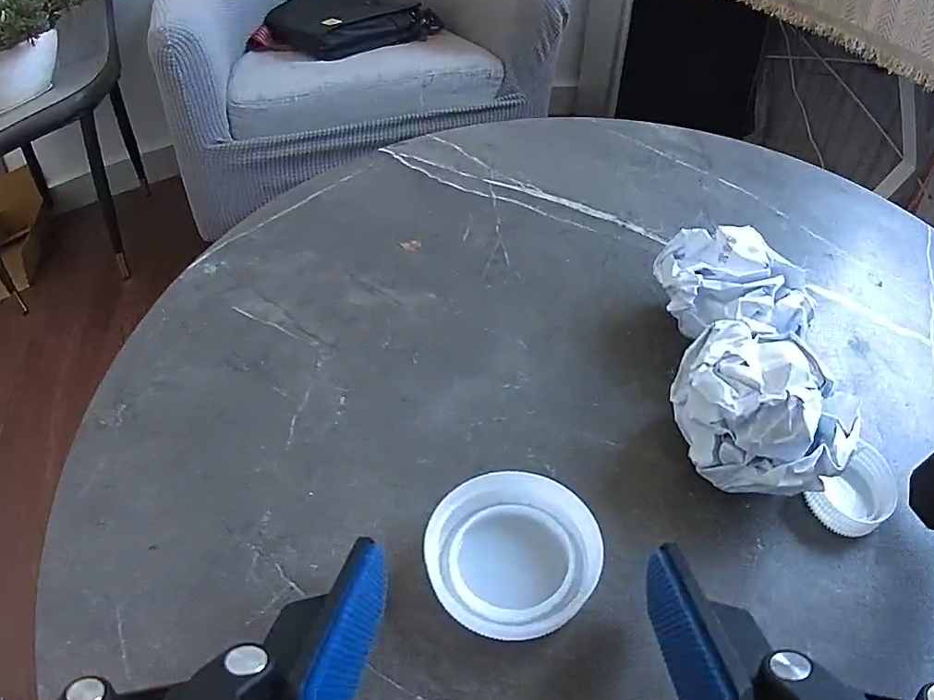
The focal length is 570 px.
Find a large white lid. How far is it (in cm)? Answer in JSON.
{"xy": [514, 568], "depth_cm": 12.8}
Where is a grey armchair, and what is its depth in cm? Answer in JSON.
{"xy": [351, 64], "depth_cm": 82.8}
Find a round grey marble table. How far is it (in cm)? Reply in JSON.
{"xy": [333, 368], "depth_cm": 17.0}
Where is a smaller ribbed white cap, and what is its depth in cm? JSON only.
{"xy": [854, 501], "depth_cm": 14.6}
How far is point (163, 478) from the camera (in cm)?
13.9
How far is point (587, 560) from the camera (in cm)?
13.0
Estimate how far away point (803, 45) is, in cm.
117.4
